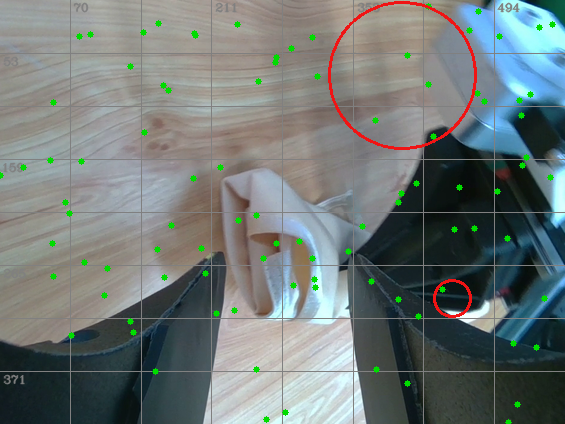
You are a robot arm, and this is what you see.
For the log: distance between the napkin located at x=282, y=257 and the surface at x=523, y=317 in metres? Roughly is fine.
0.44 metres
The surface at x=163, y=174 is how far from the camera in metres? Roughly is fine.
0.19 metres
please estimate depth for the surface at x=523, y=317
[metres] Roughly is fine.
0.48 metres
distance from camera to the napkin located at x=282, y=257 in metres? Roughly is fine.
0.18 metres
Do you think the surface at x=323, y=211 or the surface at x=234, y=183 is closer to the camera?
the surface at x=234, y=183
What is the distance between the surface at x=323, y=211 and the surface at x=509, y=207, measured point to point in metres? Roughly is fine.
0.10 metres
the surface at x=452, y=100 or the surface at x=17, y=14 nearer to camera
the surface at x=452, y=100
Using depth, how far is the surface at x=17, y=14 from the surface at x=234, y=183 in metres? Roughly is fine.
0.11 metres
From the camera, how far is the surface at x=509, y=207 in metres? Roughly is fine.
0.15 metres
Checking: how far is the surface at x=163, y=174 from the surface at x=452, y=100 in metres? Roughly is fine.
0.13 metres
